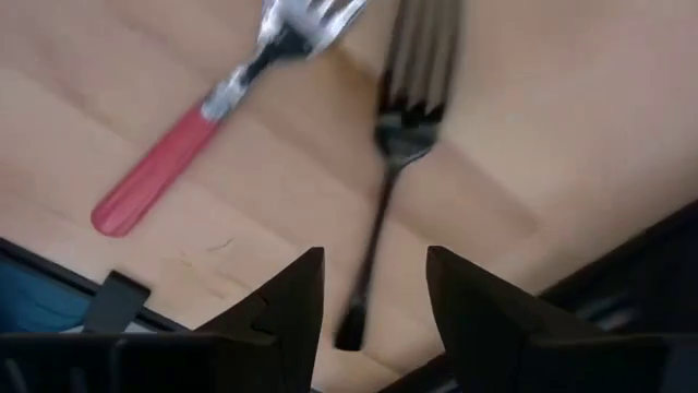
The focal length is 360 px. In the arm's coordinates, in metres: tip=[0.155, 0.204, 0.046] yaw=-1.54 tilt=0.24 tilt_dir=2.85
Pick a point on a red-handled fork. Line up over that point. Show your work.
Red-handled fork: pixel (202, 130)
Where the gripper would land: (380, 174)
Offset right in the image: about -0.075 m
Offset up in the image: about 0.018 m
Image right, in the arm's axes = (cos(yaw), sin(yaw)) = (cos(-1.54), sin(-1.54)) = (0.031, -1.000)
Image up, in the arm's axes = (-sin(yaw), cos(yaw)) = (1.000, 0.031)
Move = offset right * image right + offset up * image up = -0.075 * (0.031, -1.000) + 0.018 * (1.000, 0.031) = (0.016, 0.076) m
Goal = tip + move = (0.155, 0.204) + (0.016, 0.076) = (0.171, 0.280) m
Distance to move = sqrt(0.016^2 + 0.076^2) = 0.078 m
Already lined up (within 0.02 m)? 0.078 >= 0.02, so no
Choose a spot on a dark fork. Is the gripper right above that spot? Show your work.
Dark fork: pixel (389, 164)
Where the gripper would land: (380, 174)
Offset right in the image: about 0.003 m
Offset up in the image: about 0.006 m
Image right, in the arm's axes = (cos(yaw), sin(yaw)) = (cos(-1.54), sin(-1.54)) = (0.031, -1.000)
Image up, in the arm's axes = (-sin(yaw), cos(yaw)) = (1.000, 0.031)
Move = offset right * image right + offset up * image up = 0.003 * (0.031, -1.000) + 0.006 * (1.000, 0.031) = (0.006, -0.003) m
Goal = tip + move = (0.155, 0.204) + (0.006, -0.003) = (0.161, 0.201) m
Distance to move = sqrt(0.006^2 + (-0.003)^2) = 0.007 m
Lined up (within 0.02 m)? 0.007 < 0.02, so yes
